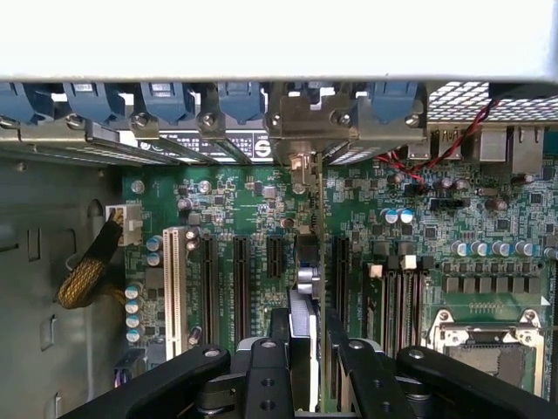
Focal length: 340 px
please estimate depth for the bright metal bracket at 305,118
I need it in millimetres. Roughly 102 millimetres.
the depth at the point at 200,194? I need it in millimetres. Somewhere near 214 millimetres.
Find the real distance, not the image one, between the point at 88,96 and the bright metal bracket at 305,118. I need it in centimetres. Approximately 5.9 centimetres.
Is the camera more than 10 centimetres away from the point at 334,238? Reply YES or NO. YES
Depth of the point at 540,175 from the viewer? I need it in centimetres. 21.3 centimetres or so.
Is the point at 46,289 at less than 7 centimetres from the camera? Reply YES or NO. NO
